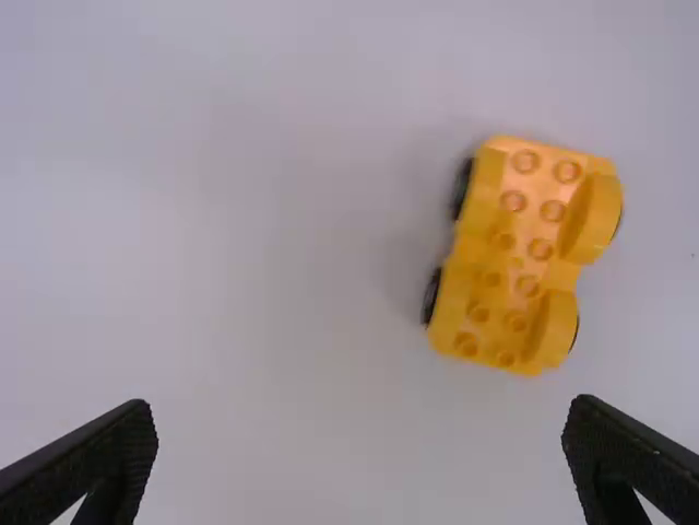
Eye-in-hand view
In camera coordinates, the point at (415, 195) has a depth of 18.9 centimetres.
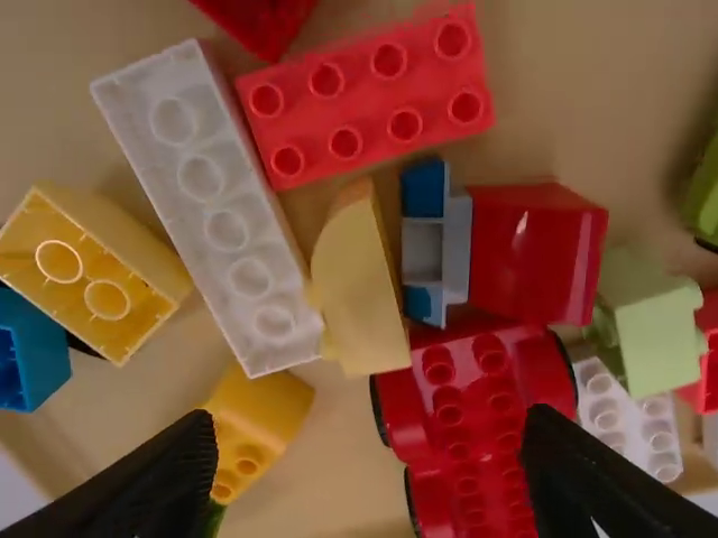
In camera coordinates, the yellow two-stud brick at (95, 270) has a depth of 12.7 centimetres.
